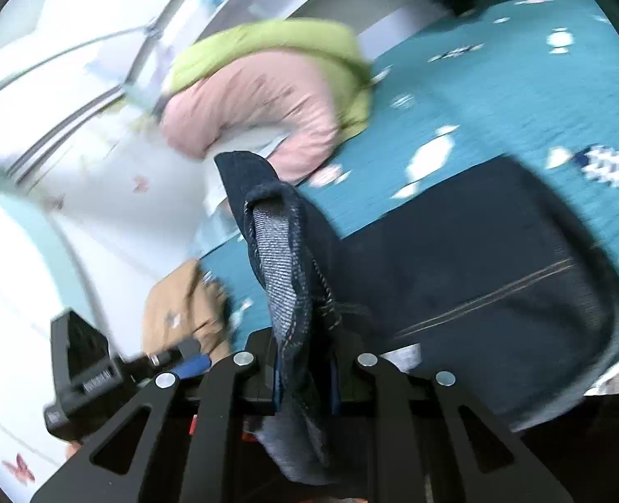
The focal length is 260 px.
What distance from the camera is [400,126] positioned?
46.8 centimetres

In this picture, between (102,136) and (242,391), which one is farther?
(102,136)

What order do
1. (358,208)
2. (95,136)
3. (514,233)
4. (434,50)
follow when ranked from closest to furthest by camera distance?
1. (514,233)
2. (358,208)
3. (434,50)
4. (95,136)

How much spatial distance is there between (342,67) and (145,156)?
916 mm

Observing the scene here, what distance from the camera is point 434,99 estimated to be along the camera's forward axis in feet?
1.386

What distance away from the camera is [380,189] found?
1.369 feet

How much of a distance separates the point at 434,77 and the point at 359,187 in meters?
0.374

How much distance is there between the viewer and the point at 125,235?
76.5 centimetres

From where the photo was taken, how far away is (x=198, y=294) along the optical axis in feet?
1.550

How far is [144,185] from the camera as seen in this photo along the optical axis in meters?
0.887

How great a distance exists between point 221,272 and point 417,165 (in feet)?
1.993

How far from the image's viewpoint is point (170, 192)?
38.63 inches

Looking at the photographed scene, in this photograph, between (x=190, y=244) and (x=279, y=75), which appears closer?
(x=279, y=75)

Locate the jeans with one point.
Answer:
[467,276]

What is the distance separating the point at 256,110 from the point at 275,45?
197 millimetres

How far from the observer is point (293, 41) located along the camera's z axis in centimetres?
48.9

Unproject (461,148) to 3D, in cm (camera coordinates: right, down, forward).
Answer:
(23.2, -15.4, 31.5)

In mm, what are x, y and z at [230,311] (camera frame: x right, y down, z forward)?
(-185, 140, 569)
